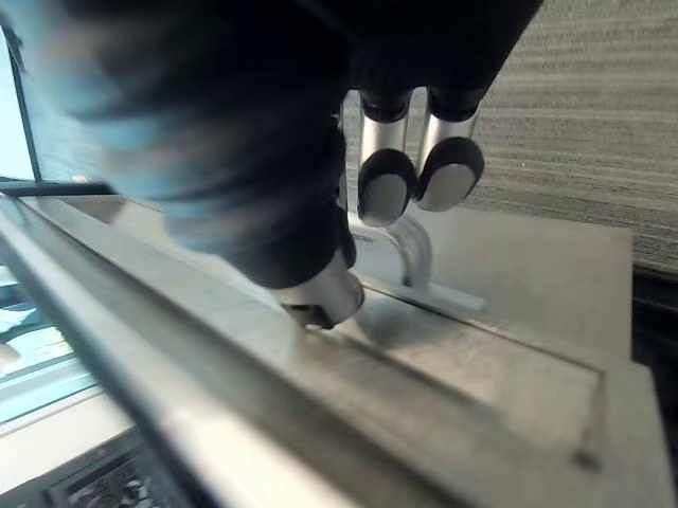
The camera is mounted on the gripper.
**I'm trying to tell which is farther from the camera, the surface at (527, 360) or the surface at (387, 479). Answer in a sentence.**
As for the surface at (527, 360) and the surface at (387, 479), the farther away is the surface at (527, 360).

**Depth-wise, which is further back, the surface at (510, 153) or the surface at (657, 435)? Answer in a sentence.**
Comparing how far the surface at (510, 153) and the surface at (657, 435) are from the camera, the farther is the surface at (510, 153).

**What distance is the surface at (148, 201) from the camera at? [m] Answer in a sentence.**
Looking through the camera, the surface at (148, 201) is about 0.062 metres away.

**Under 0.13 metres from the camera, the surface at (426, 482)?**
Yes

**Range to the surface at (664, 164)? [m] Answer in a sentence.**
The camera sees the surface at (664, 164) at a depth of 0.439 metres.

